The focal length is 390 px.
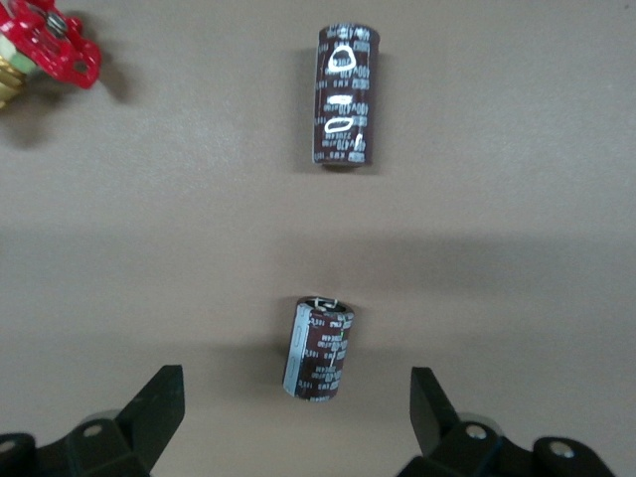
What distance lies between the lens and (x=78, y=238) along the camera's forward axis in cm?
20.7

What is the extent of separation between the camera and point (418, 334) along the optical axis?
0.22 meters

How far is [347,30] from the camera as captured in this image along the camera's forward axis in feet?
0.56

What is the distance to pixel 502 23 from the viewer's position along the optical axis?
7.79 inches

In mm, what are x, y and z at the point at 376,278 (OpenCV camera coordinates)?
(30, 20, 213)

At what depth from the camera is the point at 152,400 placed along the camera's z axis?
124mm

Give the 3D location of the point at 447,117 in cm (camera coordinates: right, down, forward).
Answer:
(6.7, -6.6, 20.3)

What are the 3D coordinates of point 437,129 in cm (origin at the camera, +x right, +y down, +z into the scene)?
(6.2, -6.0, 20.4)

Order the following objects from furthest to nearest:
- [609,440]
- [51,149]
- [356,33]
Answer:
1. [609,440]
2. [51,149]
3. [356,33]

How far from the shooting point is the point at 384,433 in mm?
224

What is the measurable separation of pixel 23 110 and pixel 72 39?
5.0 centimetres

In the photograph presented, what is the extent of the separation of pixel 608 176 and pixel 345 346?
0.558 ft

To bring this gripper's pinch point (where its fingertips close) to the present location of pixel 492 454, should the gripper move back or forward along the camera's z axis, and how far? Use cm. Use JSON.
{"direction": "back", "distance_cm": 6.9}

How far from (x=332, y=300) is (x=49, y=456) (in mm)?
136

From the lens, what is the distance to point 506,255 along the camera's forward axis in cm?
21.2

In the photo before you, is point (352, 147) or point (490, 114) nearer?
point (352, 147)

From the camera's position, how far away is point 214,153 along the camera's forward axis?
0.20 m

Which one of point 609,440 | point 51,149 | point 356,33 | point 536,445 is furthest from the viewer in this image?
point 609,440

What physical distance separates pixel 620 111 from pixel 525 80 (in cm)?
5.5

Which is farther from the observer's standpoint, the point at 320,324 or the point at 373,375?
the point at 373,375

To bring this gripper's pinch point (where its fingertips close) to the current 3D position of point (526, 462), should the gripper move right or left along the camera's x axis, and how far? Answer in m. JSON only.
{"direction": "right", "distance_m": 0.063}

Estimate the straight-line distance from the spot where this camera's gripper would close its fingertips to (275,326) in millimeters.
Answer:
55

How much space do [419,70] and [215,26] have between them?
0.11m

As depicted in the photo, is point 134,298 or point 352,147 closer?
point 352,147

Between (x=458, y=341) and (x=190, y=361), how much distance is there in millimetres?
152

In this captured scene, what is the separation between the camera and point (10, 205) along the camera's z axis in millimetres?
204

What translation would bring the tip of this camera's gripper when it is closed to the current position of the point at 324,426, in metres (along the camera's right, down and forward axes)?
(0.012, 0.045, 0.059)
